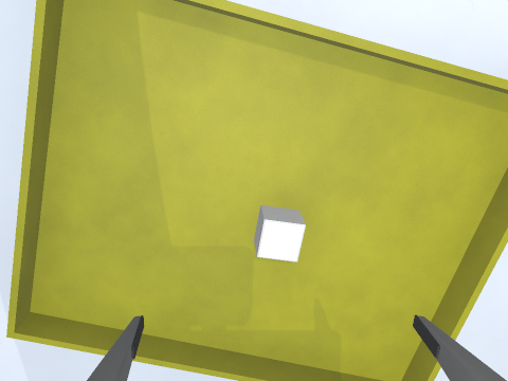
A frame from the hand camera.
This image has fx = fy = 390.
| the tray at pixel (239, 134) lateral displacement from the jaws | left by 8 millimetres |
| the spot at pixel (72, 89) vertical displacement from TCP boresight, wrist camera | up by 65 millimetres |
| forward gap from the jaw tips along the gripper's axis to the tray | 140 millimetres |
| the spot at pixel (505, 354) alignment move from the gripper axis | right by 208 millimetres, down by 143 millimetres |
